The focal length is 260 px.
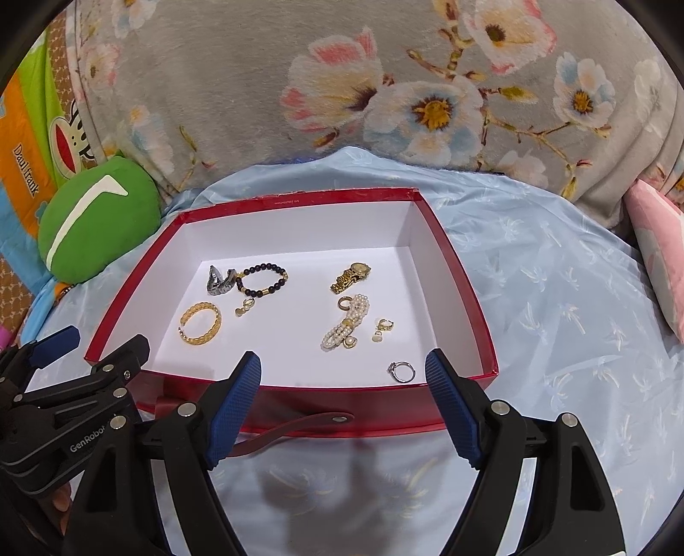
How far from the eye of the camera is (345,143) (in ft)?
1.424

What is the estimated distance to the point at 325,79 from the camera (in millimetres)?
329

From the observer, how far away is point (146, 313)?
243 millimetres

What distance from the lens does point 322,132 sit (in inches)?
16.43

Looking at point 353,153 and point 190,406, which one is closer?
point 190,406

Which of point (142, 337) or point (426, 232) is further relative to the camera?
point (426, 232)

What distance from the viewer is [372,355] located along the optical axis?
0.806 ft

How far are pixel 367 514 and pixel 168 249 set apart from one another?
0.360m

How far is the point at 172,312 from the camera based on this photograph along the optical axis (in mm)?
294

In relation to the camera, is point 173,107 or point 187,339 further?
point 173,107

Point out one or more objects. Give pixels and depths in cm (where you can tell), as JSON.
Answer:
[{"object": "small gold hoop", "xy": [343, 303]}, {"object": "red strap", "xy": [295, 428], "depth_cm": 15.1}, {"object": "grey floral blanket", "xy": [385, 86], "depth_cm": 33.3}, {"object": "tiny gold earring", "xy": [381, 329], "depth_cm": 26.5}, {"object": "pink pillow", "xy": [661, 252]}]

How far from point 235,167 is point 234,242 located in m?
0.236

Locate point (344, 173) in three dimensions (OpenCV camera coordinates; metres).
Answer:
(0.001, -0.184, 0.400)

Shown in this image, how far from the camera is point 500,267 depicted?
306 millimetres

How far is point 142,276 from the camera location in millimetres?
240

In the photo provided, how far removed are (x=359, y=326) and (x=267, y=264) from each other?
0.154 metres

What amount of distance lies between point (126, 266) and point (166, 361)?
280 mm

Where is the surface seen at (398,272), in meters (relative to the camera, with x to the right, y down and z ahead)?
(0.068, -0.019, 0.324)
